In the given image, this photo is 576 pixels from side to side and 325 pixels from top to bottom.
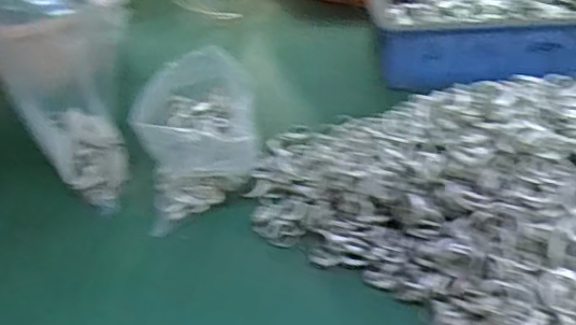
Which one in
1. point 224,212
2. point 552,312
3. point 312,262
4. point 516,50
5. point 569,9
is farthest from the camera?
point 569,9

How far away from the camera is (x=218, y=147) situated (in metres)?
0.457

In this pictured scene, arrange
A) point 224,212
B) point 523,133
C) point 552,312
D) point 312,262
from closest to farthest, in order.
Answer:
point 552,312 → point 523,133 → point 312,262 → point 224,212

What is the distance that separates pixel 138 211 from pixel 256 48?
10.81 inches

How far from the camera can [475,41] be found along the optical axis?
0.556 meters

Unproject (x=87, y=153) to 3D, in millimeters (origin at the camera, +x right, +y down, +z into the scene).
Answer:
(-162, -7, 497)

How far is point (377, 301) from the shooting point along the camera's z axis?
1.322 ft

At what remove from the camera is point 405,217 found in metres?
0.407

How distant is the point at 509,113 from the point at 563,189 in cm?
5.8

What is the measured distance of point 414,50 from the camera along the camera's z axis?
21.85 inches

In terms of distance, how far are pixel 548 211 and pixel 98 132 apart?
1.165 ft

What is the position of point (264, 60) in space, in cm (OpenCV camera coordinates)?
(-2.6, -11.3, 68.6)

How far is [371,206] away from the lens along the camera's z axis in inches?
16.51

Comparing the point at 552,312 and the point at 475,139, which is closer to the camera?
the point at 552,312

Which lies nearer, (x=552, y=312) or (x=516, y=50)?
(x=552, y=312)

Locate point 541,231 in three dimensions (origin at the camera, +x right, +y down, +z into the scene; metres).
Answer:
(0.147, 0.040, 0.358)

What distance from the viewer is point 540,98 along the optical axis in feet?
1.288

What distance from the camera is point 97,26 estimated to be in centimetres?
44.5

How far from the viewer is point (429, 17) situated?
648 mm

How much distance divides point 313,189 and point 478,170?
0.407 feet

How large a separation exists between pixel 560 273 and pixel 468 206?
72 millimetres

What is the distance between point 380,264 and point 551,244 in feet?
0.368

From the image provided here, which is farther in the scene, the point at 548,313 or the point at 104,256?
the point at 104,256
